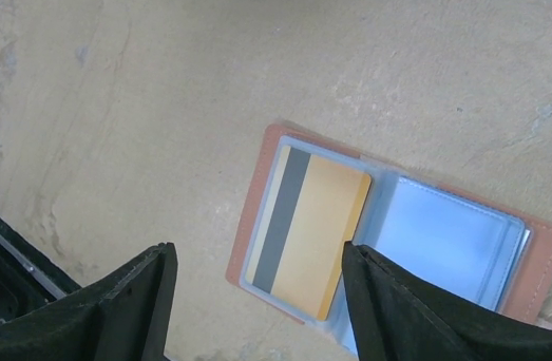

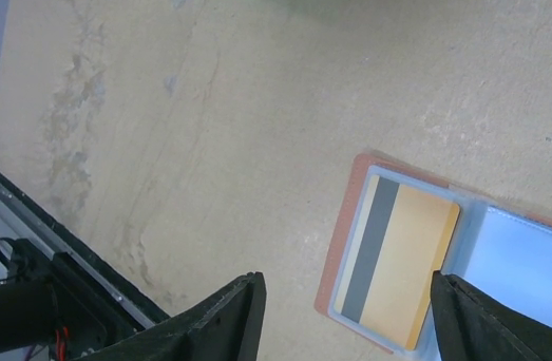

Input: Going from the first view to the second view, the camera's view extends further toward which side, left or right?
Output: left
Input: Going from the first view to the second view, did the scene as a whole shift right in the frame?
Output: yes
